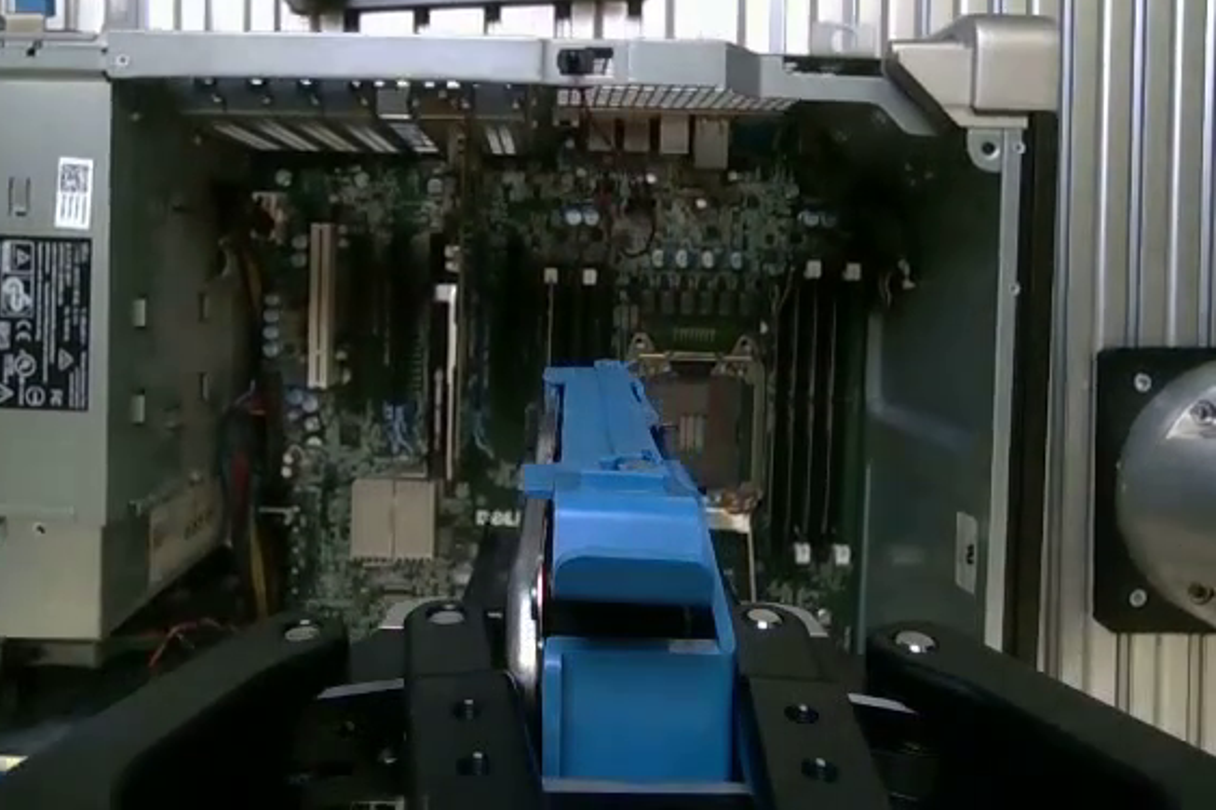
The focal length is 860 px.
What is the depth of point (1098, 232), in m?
0.472
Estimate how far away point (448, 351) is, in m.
0.391
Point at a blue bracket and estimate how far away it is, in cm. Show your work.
Position in the image: (633, 707)
Endpoints: (548, 580), (716, 567)
Size in pixels = √((716 − 548)² + (580 − 567)²) = 169 px
Real size ≈ 2.1 cm
Depth = focal length × real size ÷ size in pixels = 860 × 2.1 ÷ 169 = 10.7 cm
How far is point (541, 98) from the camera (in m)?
0.333
